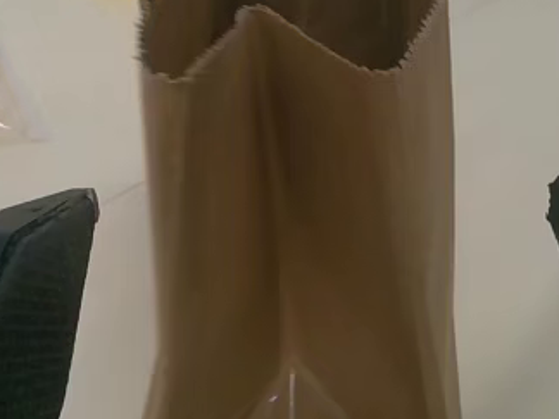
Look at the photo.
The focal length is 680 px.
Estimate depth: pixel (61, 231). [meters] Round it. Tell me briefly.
It's about 0.09 m away.
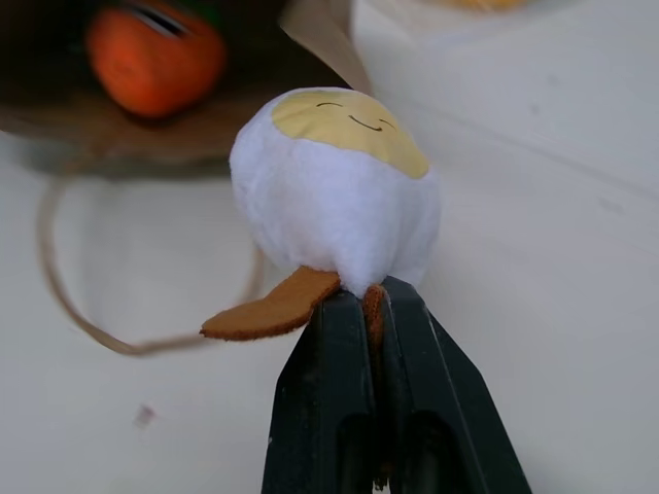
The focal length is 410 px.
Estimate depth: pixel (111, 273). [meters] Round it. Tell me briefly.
It's about 0.18 m away.
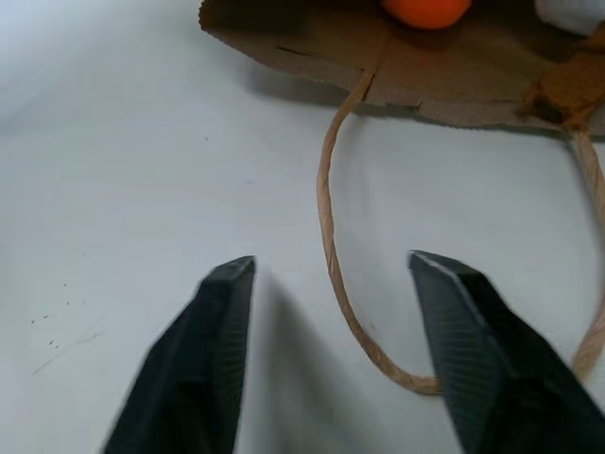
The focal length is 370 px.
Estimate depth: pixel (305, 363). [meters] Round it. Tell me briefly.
It's about 0.10 m away.
